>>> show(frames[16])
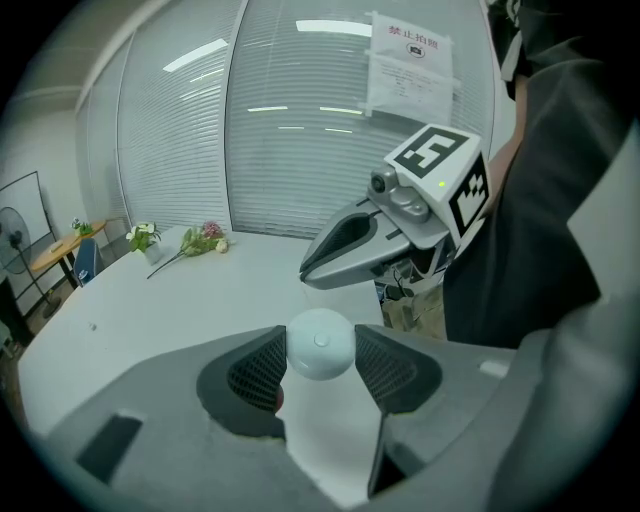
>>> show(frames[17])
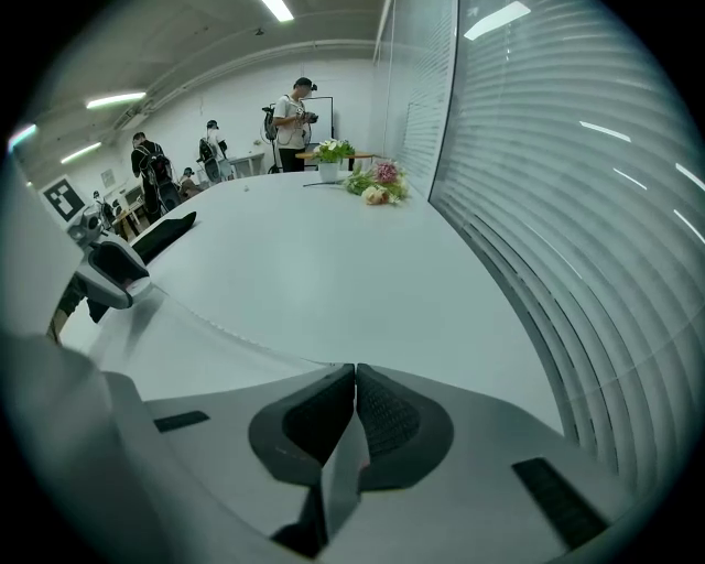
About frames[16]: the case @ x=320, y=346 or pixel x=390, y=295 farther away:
pixel x=390, y=295
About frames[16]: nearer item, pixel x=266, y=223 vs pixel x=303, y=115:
pixel x=303, y=115
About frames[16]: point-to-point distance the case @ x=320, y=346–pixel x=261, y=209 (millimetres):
631
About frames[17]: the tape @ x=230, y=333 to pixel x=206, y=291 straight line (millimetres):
87
